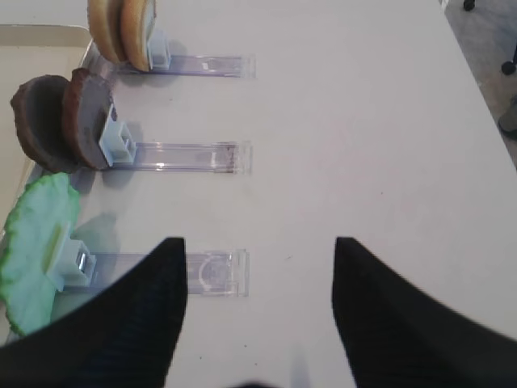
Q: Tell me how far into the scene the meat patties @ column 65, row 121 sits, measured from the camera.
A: 28.8 centimeters
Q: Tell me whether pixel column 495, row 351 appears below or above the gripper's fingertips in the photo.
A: below
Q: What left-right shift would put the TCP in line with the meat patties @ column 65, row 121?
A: 14.0 centimeters to the left
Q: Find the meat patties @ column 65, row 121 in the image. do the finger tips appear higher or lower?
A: lower
